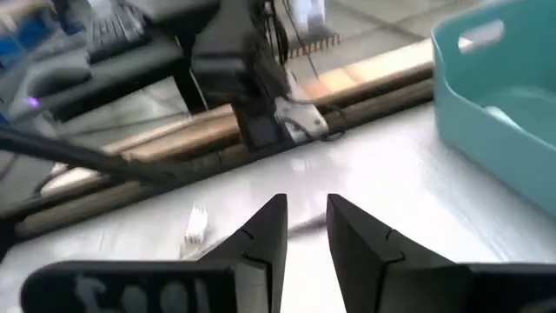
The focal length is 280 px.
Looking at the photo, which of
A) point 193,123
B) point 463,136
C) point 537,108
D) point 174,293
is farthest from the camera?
point 193,123

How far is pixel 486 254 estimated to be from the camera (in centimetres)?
23.2

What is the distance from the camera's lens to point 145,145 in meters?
0.45

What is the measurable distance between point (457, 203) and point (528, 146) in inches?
3.05

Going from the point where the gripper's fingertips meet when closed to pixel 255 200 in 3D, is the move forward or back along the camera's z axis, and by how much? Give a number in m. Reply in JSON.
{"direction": "forward", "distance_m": 0.226}

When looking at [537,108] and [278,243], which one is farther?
[537,108]

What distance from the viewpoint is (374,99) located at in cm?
42.5

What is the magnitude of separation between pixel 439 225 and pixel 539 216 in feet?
0.27

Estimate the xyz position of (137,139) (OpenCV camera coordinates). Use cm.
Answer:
(-23.2, -3.2, 45.5)

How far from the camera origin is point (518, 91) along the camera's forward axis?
0.36m

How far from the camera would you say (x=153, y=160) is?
14.38 inches

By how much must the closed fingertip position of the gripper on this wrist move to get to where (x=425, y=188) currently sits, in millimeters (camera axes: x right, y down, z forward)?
(144, 12, 186)

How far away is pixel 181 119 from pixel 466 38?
0.45m

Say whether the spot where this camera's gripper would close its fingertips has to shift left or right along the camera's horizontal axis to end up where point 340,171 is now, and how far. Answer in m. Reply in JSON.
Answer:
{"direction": "right", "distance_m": 0.064}

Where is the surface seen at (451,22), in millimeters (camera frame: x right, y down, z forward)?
(193, -154, 310)

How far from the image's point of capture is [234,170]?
384 mm

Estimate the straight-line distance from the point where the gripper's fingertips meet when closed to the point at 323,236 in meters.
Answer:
0.18

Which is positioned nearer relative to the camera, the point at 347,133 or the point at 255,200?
the point at 255,200

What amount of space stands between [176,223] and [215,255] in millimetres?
301

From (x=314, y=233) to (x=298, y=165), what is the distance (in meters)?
0.10

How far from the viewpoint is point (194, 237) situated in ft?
1.03

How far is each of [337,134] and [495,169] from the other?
0.18m

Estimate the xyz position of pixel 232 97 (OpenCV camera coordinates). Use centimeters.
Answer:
(-5.0, -6.6, 29.9)

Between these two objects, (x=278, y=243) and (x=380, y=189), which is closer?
(x=278, y=243)

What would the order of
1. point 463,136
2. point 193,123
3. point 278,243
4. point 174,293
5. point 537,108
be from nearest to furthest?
point 174,293
point 278,243
point 463,136
point 537,108
point 193,123

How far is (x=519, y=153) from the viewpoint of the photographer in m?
0.24

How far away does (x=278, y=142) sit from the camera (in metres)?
0.38
